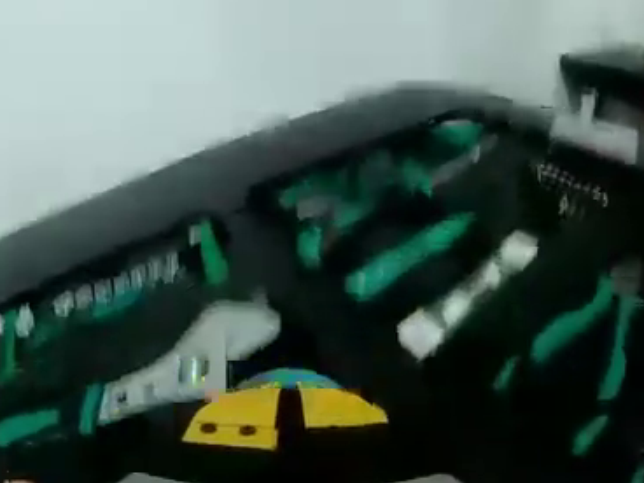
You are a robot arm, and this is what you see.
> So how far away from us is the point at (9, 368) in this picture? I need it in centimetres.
Around 15.6cm.
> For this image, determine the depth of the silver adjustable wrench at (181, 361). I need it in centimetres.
Approximately 16.1cm.
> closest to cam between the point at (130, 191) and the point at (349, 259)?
The point at (349, 259) sits closer.
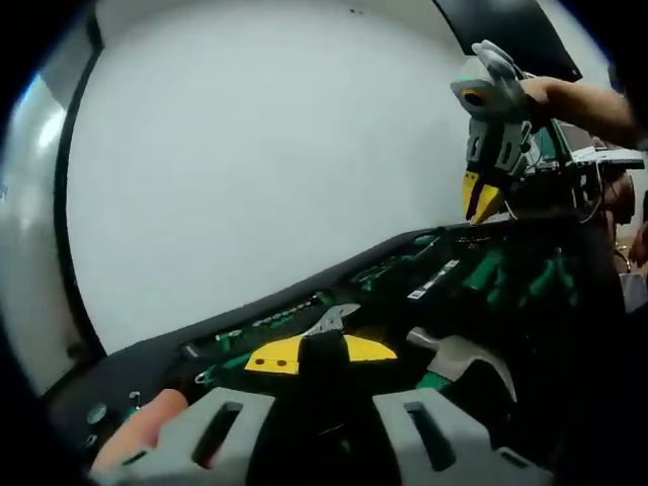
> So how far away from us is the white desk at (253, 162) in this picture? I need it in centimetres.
Around 59.5cm.
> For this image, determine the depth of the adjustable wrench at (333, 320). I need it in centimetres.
Approximately 22.7cm.
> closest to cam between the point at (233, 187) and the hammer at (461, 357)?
The hammer at (461, 357) sits closer.
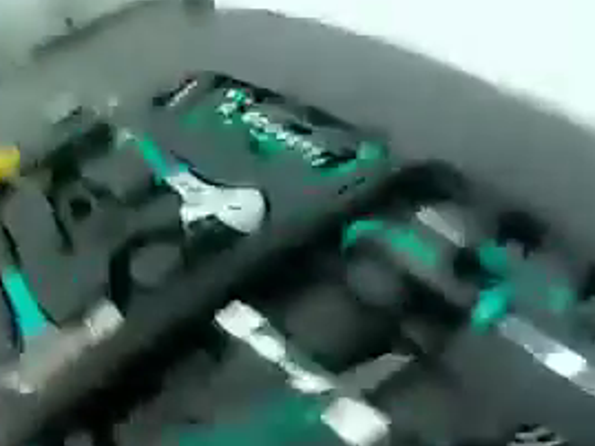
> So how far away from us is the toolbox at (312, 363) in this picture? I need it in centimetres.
Around 21.7cm.
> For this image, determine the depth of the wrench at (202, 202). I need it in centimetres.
Approximately 31.9cm.
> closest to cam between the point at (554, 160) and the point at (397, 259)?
The point at (397, 259) sits closer.
